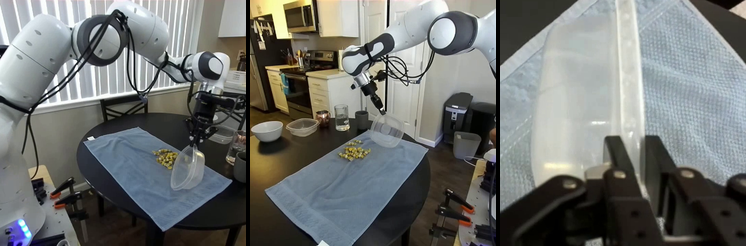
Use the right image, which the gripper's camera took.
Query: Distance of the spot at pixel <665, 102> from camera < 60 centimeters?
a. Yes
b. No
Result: a
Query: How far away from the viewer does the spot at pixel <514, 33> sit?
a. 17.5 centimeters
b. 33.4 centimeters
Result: b
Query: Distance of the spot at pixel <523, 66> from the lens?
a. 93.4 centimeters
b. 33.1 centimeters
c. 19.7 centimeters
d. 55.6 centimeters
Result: b
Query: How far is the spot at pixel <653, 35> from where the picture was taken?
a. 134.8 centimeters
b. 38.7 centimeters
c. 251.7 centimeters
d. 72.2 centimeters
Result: b
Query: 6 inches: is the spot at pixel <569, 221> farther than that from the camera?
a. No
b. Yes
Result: a
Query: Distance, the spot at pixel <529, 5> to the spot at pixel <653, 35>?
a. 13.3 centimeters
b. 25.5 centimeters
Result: a
